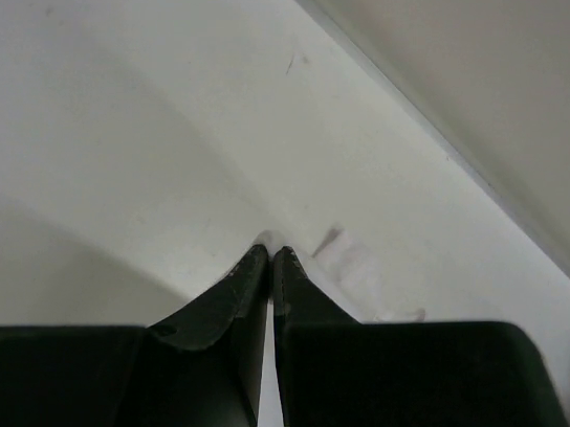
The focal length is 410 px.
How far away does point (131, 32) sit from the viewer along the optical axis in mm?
314

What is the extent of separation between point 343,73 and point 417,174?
0.14 meters

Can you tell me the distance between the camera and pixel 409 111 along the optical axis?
466 millimetres

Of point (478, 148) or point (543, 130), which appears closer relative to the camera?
point (543, 130)

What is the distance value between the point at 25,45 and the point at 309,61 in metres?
0.24

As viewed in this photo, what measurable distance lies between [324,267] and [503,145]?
281 millimetres

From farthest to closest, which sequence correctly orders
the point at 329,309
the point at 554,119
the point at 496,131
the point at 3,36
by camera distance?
the point at 496,131, the point at 554,119, the point at 3,36, the point at 329,309

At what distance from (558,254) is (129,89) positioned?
2.012ft

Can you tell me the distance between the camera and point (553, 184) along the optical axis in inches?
19.75

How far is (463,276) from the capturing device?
47.8 cm

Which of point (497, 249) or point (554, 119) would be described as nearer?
point (554, 119)

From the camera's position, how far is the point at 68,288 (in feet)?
0.89

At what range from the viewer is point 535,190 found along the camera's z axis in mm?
525

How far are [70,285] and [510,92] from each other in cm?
44.2

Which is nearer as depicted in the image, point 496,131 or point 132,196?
point 132,196

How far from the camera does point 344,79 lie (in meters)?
0.42

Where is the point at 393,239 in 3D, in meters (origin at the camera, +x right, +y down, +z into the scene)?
(0.113, 0.027, 0.428)

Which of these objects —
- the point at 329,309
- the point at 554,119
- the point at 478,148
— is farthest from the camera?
the point at 478,148

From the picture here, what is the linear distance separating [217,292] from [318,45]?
36.7 centimetres

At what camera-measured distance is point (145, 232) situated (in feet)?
0.98

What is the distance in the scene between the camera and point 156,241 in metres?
0.30

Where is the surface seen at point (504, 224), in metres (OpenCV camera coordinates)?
(0.288, 0.014, 0.534)

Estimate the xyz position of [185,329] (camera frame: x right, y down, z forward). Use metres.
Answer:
(-0.018, 0.021, 0.074)
